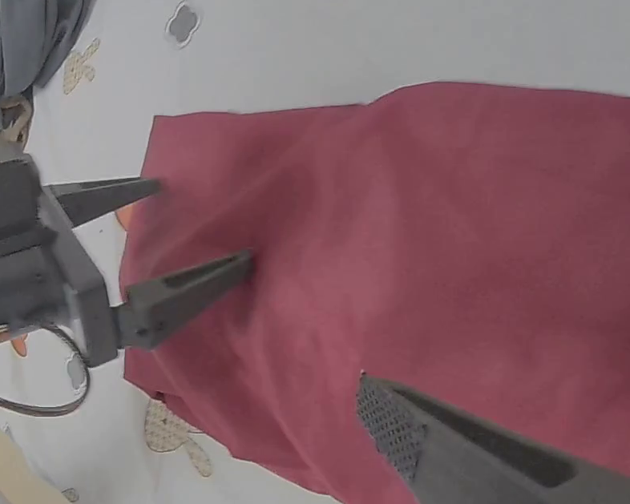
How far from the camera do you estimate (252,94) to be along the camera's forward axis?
0.297 metres

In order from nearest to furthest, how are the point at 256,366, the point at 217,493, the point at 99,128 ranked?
the point at 256,366 → the point at 217,493 → the point at 99,128

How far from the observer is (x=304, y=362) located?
0.200 metres

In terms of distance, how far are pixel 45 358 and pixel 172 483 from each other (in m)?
0.236

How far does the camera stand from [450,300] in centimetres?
17.6

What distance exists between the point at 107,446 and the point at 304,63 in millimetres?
397

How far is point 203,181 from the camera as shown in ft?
0.832

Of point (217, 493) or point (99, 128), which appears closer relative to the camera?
point (217, 493)

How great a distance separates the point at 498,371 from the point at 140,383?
25.7 centimetres

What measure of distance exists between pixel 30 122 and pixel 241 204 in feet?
1.466

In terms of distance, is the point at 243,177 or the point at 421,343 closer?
the point at 421,343

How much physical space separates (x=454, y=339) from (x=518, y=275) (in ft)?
0.115

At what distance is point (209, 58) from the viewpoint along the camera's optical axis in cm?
31.6

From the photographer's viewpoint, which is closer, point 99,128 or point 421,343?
point 421,343

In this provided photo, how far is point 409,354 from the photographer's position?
0.596ft

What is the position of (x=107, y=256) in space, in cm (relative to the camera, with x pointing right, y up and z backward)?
(-19.8, -0.9, -37.0)

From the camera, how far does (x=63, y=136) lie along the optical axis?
1.367 ft

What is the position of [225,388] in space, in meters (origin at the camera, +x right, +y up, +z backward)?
(-0.046, -0.077, -0.227)

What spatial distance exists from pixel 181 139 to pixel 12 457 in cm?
53.3

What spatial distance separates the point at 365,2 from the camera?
255 millimetres

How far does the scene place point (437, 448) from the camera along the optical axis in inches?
3.17

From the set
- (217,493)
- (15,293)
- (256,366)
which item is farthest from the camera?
(217,493)

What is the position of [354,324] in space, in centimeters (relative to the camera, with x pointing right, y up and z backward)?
(1.8, -3.2, -18.8)
